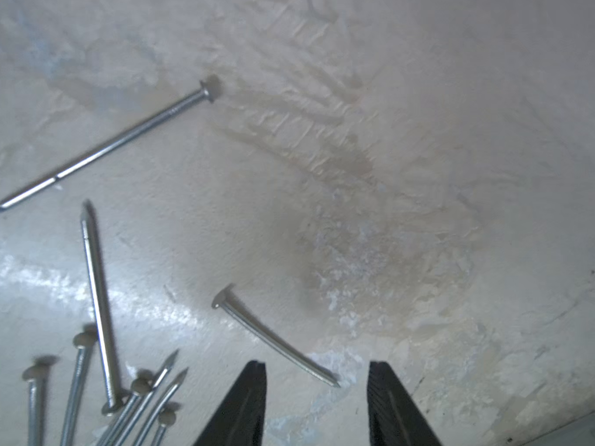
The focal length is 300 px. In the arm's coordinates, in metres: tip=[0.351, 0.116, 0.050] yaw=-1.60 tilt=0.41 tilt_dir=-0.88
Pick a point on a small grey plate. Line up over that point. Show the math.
Small grey plate: pixel (585, 439)
Where the gripper would land: (293, 318)
Gap right in the image ~ 0.202 m
Gap up in the image ~ -0.114 m
Image right, in the arm's axes = (cos(yaw), sin(yaw)) = (cos(-1.60), sin(-1.60)) = (-0.029, -1.000)
Image up, in the arm's axes = (-sin(yaw), cos(yaw)) = (1.000, -0.029)
Move = gap right * image right + gap up * image up = 0.202 * (-0.029, -1.000) + (-0.114) * (1.000, -0.029) = (-0.120, -0.199) m
Target = tip + move = (0.351, 0.116) + (-0.120, -0.199) = (0.231, -0.083) m
Distance to move = sqrt((-0.120)**2 + (-0.199)**2) = 0.232 m
Lined up to begin with (within 0.02 m)? 0.232 >= 0.02, so no
